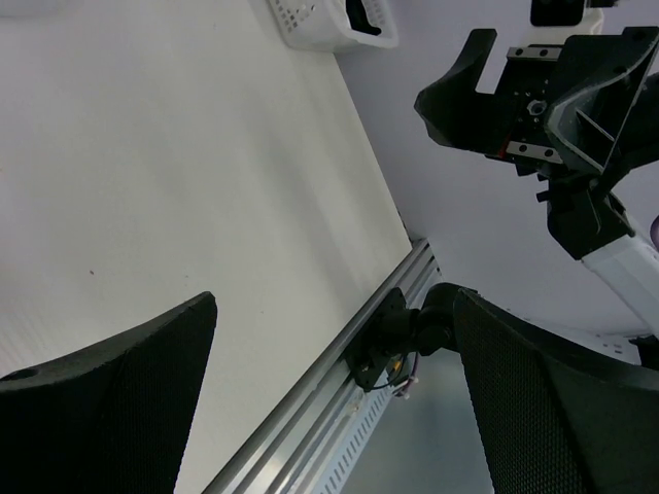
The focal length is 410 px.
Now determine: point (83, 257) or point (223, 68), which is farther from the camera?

Point (223, 68).

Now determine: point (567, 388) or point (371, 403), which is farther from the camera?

Point (371, 403).

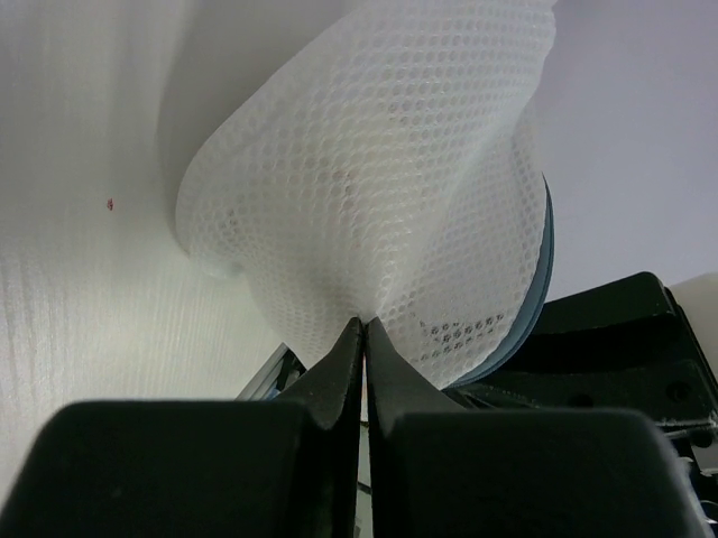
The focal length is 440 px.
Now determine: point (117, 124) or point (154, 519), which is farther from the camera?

Point (117, 124).

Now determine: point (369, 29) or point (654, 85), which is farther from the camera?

Point (654, 85).

